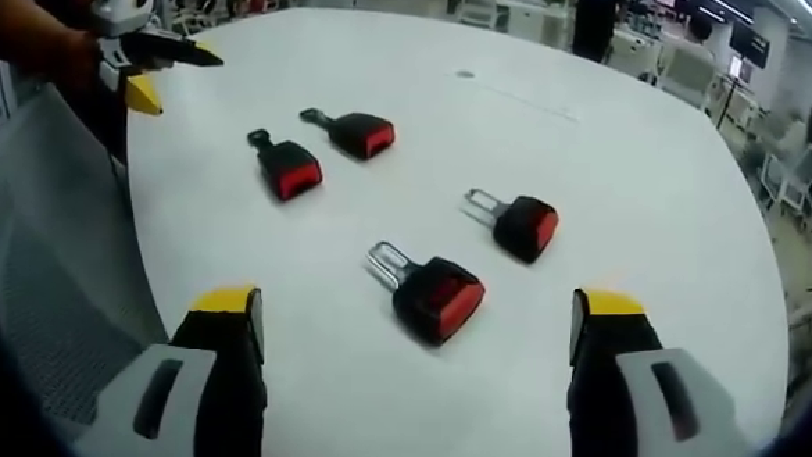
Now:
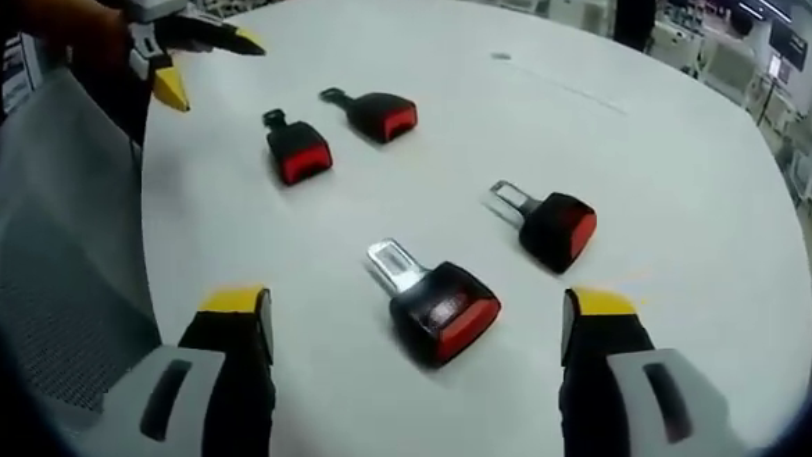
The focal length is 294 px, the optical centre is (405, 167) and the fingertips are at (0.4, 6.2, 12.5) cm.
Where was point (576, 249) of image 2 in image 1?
[542, 242]
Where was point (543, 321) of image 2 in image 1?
[520, 302]
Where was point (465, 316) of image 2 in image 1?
[458, 299]
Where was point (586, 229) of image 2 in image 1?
[549, 225]
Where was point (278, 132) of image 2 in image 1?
[266, 152]
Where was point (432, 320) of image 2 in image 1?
[432, 305]
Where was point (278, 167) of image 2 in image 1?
[273, 184]
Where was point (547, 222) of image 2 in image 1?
[516, 222]
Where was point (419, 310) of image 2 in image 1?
[421, 298]
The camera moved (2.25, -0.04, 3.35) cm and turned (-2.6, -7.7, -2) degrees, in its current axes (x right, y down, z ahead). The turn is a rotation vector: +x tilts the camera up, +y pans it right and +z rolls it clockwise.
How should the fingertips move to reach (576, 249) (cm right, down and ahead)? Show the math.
Same point in image 1: (542, 242)
Lens distortion: too large to triangulate
Depth ≈ 17.6 cm
Right of the camera ≈ 12.1 cm
Down from the camera ≈ 5.8 cm
From the fingertips = (right, down, depth) − fingertips = (12.1, 5.8, 17.6) − (0.4, 6.2, 12.5) = (11.7, -0.4, 5.1) cm
Between the fingers? no
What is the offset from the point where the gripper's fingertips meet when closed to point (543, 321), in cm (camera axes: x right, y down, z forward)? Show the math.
Same point in image 1: (520, 302)
Lens distortion: too large to triangulate
Depth ≈ 15.8 cm
Right of the camera ≈ 9.0 cm
Down from the camera ≈ 10.1 cm
From the fingertips = (right, down, depth) − fingertips = (9.0, 10.1, 15.8) − (0.4, 6.2, 12.5) = (8.6, 3.9, 3.3) cm
Between the fingers? no
